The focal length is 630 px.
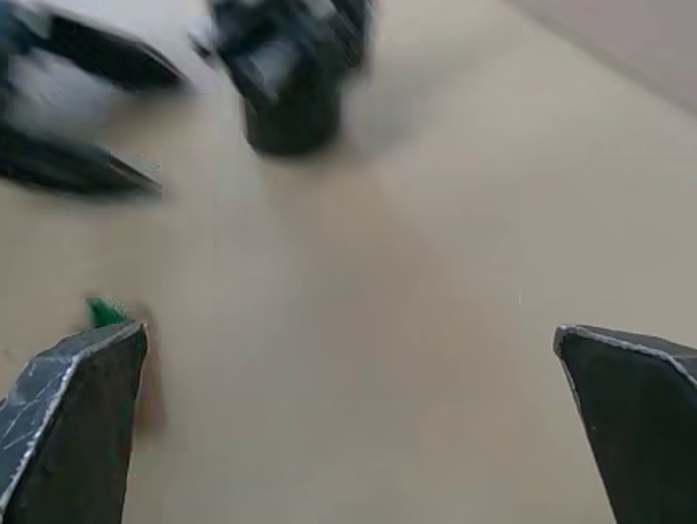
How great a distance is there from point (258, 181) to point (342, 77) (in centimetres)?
5.8

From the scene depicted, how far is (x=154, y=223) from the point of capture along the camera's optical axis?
0.847ft

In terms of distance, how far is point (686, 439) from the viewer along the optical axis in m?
0.073

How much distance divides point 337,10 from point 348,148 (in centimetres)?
5.9

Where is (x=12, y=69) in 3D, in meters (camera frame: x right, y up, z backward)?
(-0.147, 0.084, -0.262)

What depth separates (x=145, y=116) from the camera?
29.8 cm

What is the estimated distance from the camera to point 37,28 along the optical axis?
0.934ft

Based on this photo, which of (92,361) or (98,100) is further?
(98,100)

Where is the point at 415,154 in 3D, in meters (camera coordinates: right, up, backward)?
(0.030, 0.048, -0.282)

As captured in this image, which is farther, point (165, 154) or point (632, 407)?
point (165, 154)

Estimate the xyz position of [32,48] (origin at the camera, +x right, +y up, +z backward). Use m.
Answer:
(-0.152, 0.102, -0.289)

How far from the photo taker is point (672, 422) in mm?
76

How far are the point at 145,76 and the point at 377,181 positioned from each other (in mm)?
135

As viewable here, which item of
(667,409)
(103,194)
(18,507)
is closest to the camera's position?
(18,507)

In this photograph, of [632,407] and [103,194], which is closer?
[632,407]

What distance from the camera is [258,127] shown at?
0.271 metres

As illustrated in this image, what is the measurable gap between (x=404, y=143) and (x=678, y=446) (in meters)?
0.225

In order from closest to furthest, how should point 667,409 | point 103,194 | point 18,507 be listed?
point 18,507, point 667,409, point 103,194

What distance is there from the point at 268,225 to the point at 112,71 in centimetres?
12.7

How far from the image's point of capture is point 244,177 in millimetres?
275

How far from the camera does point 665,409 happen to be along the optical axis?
7.7 cm

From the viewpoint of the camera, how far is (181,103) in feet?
0.997

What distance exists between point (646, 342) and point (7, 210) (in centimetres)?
25.9
